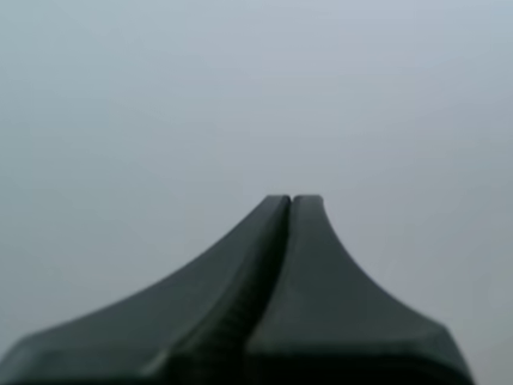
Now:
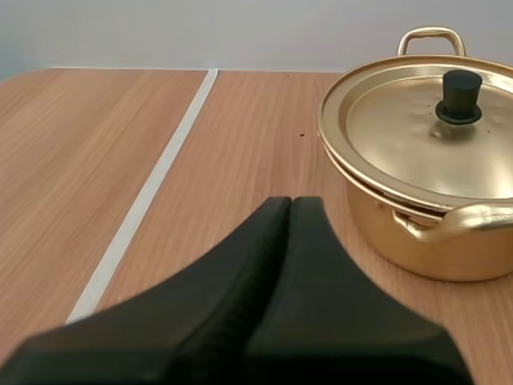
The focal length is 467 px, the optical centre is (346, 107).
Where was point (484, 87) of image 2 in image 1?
out of view
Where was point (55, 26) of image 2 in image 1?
out of view
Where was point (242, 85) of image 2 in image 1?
out of view
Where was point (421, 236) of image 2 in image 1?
out of view
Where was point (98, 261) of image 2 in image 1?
out of view
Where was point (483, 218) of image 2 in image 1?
out of view
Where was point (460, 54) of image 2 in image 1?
out of view
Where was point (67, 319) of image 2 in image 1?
out of view
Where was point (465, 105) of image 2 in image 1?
out of view
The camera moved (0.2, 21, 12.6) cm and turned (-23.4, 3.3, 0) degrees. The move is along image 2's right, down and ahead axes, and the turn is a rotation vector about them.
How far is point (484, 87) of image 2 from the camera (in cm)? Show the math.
Match in image 1: out of view, so can't triangulate
Estimated depth ≈ 32.0 cm
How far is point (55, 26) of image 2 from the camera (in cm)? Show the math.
Match in image 1: out of view, so can't triangulate
Estimated depth ≈ 48.1 cm
